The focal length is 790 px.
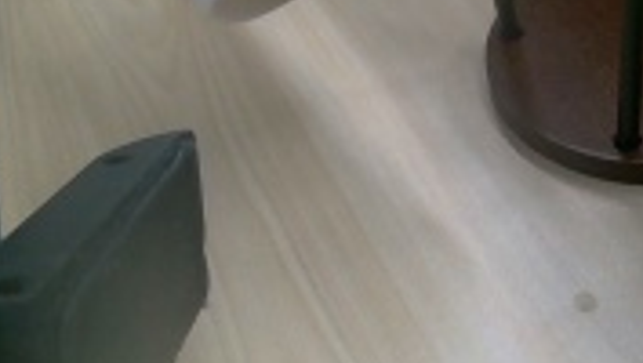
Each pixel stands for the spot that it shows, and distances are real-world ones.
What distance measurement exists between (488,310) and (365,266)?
1.60 inches

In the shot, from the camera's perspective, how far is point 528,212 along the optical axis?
0.235 meters

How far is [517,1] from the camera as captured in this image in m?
0.281

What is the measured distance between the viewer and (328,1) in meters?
0.331

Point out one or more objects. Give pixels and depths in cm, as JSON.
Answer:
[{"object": "table", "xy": [365, 357], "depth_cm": 22.0}]

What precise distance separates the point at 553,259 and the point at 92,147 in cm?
17.7

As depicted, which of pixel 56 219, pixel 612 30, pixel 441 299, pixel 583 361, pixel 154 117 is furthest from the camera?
pixel 154 117

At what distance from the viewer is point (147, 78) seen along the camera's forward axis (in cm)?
32.9

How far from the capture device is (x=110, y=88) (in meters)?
0.330

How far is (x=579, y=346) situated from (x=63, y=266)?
16.2 cm

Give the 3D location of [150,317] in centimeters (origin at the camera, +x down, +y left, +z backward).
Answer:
(1.4, 1.7, -8.7)

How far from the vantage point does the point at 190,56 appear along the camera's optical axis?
330mm

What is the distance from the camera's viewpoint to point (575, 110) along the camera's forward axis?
0.790 feet

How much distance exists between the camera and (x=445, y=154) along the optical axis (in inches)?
10.20

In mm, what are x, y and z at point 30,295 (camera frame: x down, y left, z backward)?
(9, 23, -68)

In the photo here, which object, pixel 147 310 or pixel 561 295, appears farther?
pixel 561 295

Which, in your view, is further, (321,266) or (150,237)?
(321,266)
